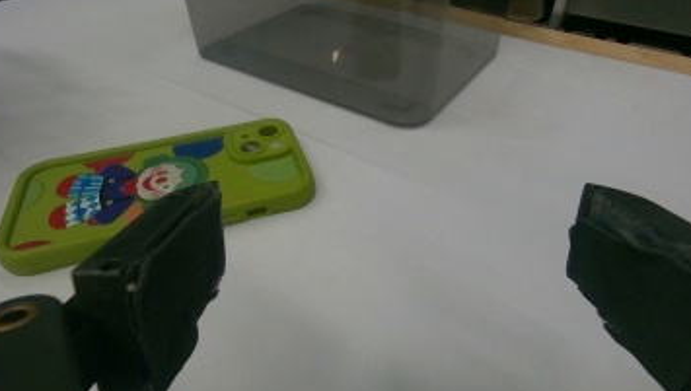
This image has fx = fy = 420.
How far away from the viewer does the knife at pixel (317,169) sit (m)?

knife not found

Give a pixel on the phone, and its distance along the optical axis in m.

(135,183), 0.228 meters

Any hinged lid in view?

no

